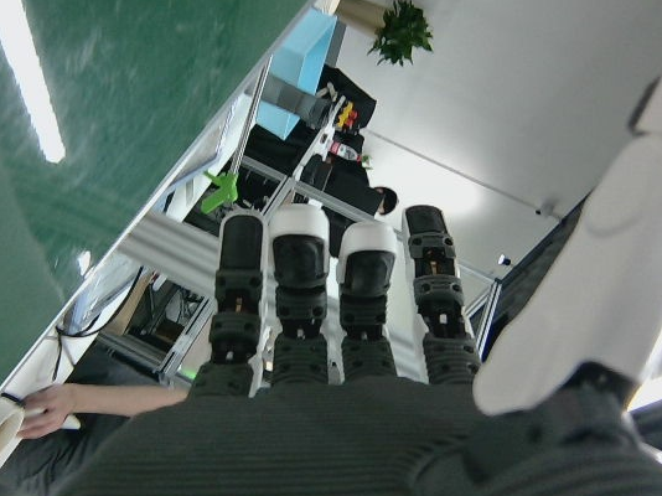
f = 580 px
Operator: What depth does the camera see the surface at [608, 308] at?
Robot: 8.6cm.
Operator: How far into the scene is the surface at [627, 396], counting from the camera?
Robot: 8.6cm.
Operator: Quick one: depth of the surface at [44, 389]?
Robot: 113.9cm.
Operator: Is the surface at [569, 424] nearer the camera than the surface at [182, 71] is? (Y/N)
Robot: Y.
